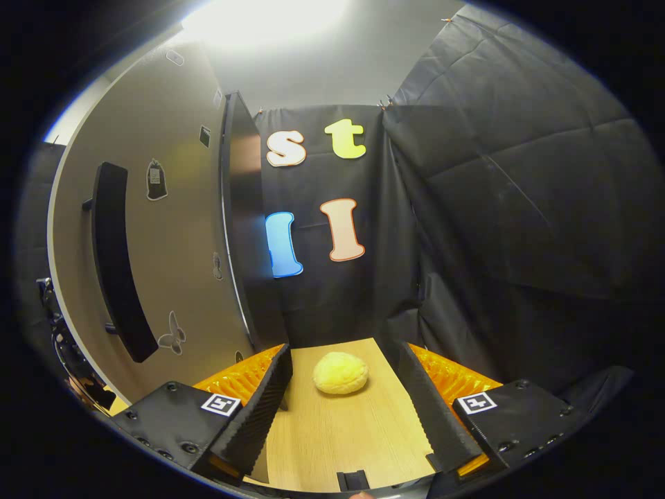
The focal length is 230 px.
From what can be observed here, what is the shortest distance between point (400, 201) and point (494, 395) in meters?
0.964

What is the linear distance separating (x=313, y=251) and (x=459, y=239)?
0.583 metres

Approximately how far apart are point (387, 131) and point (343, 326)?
109.7 cm

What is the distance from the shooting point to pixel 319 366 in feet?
1.862

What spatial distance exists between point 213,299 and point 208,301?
0.60 inches

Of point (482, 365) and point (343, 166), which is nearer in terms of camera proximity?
point (482, 365)

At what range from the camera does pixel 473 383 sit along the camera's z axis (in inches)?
2.84

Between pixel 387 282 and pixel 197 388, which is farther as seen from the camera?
pixel 387 282

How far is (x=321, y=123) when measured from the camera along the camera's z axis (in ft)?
3.156

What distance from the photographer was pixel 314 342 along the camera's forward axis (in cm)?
92.2

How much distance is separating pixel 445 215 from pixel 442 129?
336 millimetres

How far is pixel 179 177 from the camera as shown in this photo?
0.225 meters

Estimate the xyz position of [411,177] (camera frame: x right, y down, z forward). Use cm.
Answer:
(32.7, -34.6, 84.1)

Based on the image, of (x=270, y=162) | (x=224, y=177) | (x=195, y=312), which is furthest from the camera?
(x=270, y=162)

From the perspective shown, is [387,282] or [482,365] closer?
[482,365]

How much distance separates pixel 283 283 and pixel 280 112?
97.8cm

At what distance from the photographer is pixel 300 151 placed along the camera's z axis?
94.5cm

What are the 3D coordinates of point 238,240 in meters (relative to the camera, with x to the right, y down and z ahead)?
(-0.179, -0.021, 0.395)

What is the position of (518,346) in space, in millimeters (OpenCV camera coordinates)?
(509, 302, 393)

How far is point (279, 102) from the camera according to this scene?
947mm

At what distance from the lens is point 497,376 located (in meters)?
0.453

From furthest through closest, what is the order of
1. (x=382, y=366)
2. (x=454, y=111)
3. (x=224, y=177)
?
1. (x=382, y=366)
2. (x=454, y=111)
3. (x=224, y=177)

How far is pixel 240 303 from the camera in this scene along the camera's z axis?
0.377 meters
